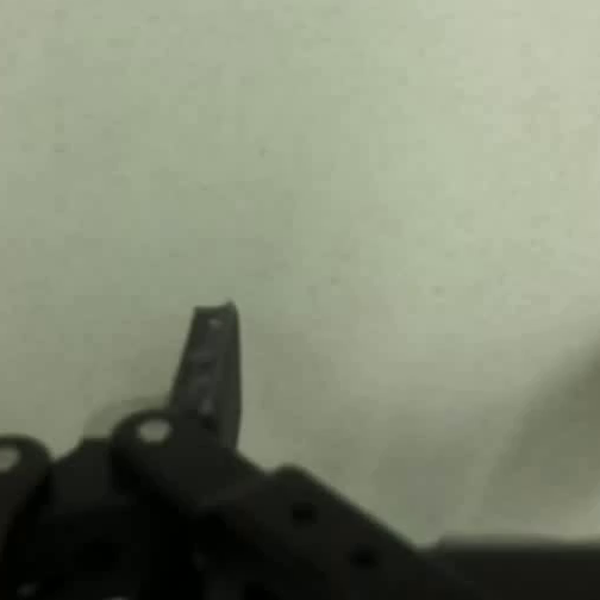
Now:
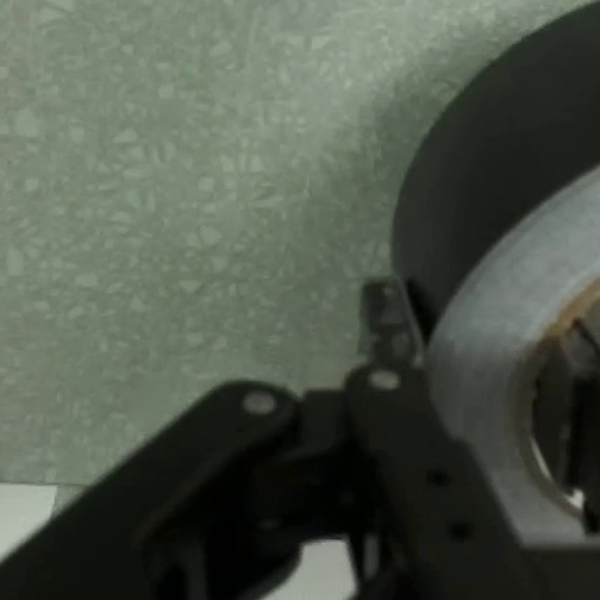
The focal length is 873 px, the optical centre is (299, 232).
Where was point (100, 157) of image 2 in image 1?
out of view
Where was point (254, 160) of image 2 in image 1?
out of view
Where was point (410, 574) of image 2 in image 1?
on the gripper
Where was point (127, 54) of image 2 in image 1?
out of view
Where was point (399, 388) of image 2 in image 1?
on the gripper
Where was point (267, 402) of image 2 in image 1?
on the gripper
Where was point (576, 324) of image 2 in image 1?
on the gripper
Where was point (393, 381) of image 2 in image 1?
on the gripper
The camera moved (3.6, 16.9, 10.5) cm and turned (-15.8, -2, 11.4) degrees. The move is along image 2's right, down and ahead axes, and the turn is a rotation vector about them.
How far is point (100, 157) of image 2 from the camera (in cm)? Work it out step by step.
Match in image 1: out of view, so can't triangulate
Estimated depth ≈ 21.0 cm
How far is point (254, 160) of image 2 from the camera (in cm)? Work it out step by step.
Match in image 1: out of view, so can't triangulate
Estimated depth ≈ 21.1 cm
